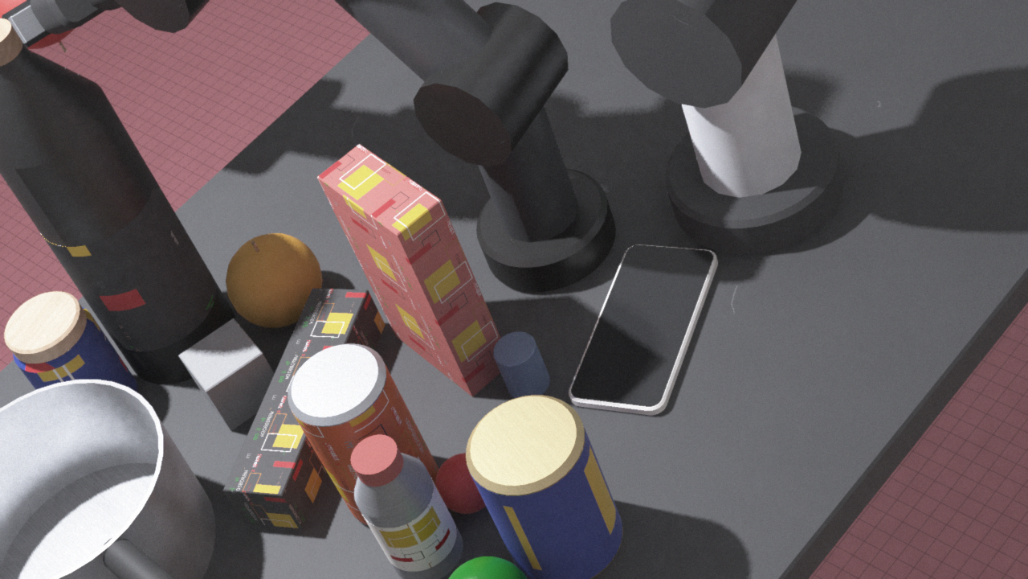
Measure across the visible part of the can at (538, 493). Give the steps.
Real size ≈ 7.2 cm
Edge pixels: (489, 513), (601, 469)
Size in pixels = √((601 - 489)² + (513 - 469)²) = 120 px
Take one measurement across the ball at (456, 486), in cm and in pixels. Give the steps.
Real size ≈ 3.7 cm
Edge pixels: (446, 460), (467, 513)
Size in pixels = √((467 - 446)² + (513 - 460)²) = 57 px
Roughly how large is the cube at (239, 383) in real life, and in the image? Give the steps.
Real size ≈ 6.5 cm
Edge pixels: (207, 336), (258, 410)
Size in pixels = √((258 - 207)² + (410 - 336)²) = 90 px
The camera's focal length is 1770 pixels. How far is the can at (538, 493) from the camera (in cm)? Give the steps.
Depth = focal length · real size / size in pixels = 1770 · 7.2 / 120 = 106.2 cm
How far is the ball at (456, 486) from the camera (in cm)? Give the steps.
Depth = focal length · real size / size in pixels = 1770 · 3.7 / 57 = 114.9 cm
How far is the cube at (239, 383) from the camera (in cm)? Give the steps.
Depth = focal length · real size / size in pixels = 1770 · 6.5 / 90 = 127.8 cm
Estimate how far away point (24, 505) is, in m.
1.27
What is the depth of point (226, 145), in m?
3.05
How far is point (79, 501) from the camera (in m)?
1.27
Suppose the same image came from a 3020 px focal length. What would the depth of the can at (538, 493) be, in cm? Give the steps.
Depth = focal length · real size / size in pixels = 3020 · 7.2 / 120 = 181.2 cm
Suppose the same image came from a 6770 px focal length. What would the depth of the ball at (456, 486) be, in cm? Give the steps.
Depth = focal length · real size / size in pixels = 6770 · 3.7 / 57 = 439.5 cm
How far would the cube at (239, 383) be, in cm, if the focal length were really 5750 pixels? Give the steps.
Depth = focal length · real size / size in pixels = 5750 · 6.5 / 90 = 415.3 cm
